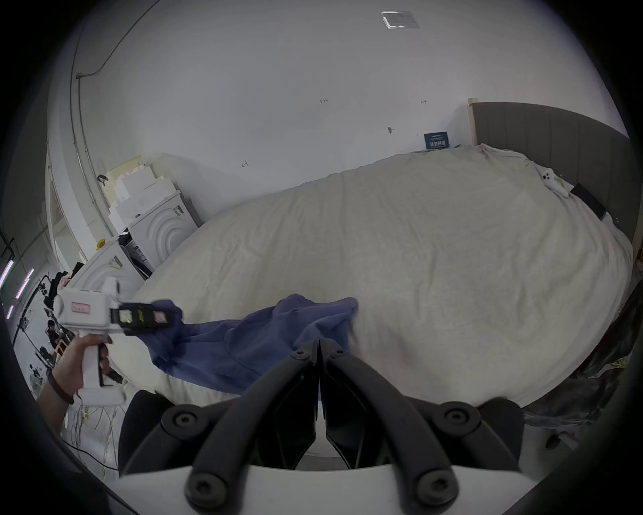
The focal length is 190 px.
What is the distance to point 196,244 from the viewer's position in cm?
84.8

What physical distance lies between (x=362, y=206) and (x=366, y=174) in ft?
1.20

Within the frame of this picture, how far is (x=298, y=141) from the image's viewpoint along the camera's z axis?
106.4cm

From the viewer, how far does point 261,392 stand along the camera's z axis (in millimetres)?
56

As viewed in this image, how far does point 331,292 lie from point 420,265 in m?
0.17

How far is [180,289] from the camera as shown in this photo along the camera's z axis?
533 mm

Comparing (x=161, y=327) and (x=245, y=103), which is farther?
(x=245, y=103)

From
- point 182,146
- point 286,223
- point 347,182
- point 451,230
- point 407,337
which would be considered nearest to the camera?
point 407,337

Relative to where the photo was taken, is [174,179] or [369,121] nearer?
[369,121]

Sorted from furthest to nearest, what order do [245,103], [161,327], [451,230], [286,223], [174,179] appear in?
[174,179], [245,103], [286,223], [451,230], [161,327]

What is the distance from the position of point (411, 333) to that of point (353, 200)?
492mm

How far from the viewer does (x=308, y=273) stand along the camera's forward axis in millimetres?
392

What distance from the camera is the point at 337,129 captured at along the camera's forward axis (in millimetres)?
1001

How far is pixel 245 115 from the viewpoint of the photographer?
96.0cm

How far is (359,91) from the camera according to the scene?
837mm

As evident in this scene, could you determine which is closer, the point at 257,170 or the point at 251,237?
the point at 251,237

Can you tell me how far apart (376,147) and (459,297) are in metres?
1.12

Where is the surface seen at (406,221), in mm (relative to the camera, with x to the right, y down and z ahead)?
(204, -88, 425)

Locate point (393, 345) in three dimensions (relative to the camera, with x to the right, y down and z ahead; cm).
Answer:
(9.4, 11.4, 22.2)

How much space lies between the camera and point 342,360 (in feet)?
0.25

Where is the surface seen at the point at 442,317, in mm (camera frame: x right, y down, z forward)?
(168, 82, 223)

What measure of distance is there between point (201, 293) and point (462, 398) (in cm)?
60.1

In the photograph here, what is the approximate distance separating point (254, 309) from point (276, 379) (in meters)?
0.32
